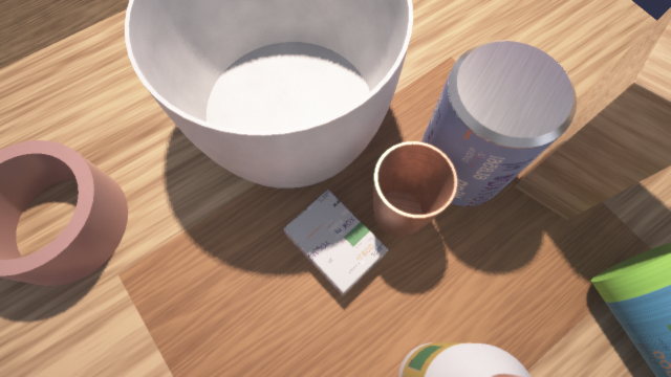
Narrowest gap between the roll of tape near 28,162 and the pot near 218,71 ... 68 mm
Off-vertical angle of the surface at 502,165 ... 0°
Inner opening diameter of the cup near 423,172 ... 48 mm
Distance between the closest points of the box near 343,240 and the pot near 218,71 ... 10 mm
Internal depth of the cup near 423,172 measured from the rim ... 71 mm
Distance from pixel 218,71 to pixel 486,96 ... 237 mm
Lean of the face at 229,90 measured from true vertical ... 90°
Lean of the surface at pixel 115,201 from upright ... 0°
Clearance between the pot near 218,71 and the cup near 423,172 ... 19 mm
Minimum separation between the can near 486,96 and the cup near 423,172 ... 4 mm
